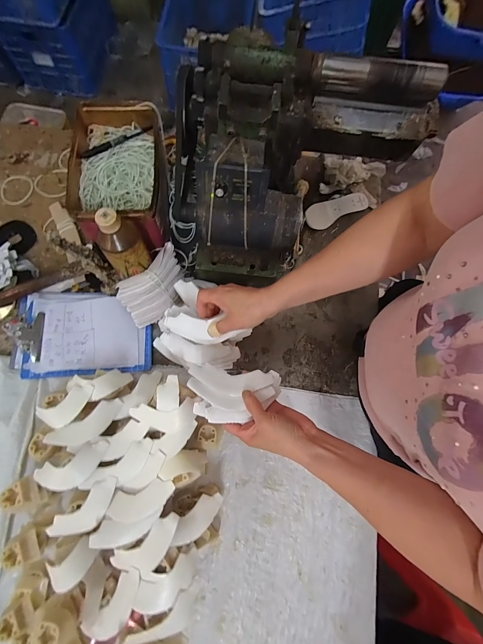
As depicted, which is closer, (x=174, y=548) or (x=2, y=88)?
(x=174, y=548)

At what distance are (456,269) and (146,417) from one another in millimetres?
400

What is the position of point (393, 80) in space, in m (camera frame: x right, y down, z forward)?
(0.208, -0.328, 0.413)

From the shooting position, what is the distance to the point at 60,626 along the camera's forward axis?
0.32m

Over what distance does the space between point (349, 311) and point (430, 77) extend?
13.83 inches

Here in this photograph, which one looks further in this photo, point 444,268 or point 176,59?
point 176,59

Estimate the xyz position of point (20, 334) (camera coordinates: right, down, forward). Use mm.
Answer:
(-392, 23, 480)

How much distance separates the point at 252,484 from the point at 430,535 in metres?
0.28

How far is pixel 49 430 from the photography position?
41.4 centimetres

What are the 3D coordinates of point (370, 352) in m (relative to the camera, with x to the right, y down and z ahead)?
(0.181, 0.046, 0.399)

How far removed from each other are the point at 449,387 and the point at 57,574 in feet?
1.70

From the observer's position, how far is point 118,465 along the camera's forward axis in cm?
39.6

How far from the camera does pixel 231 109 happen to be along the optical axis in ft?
1.33

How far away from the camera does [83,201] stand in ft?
1.60

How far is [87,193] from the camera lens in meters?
0.49

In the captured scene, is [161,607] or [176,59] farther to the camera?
[176,59]

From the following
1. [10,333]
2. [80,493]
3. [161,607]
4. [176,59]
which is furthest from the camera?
[176,59]

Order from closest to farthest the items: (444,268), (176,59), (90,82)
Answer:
(444,268) → (176,59) → (90,82)

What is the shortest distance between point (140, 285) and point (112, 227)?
10.5cm

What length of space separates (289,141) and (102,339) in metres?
0.45

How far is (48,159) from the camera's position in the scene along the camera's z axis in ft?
2.12

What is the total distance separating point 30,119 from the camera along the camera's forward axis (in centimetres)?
109.6

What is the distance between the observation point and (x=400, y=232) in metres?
0.30
